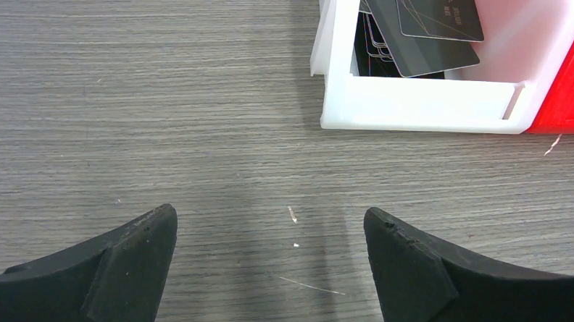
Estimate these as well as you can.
Question: Say the black card at (432, 18) is blown leftward. Does it drift toward the middle or the edge of the image?
Answer: The middle.

Question: With 12 o'clock as straight ahead, which is closer to the direction of the white bin at (487, 98) for a viewer at the camera looking where it looks: 3 o'clock or 9 o'clock?
Answer: 3 o'clock.

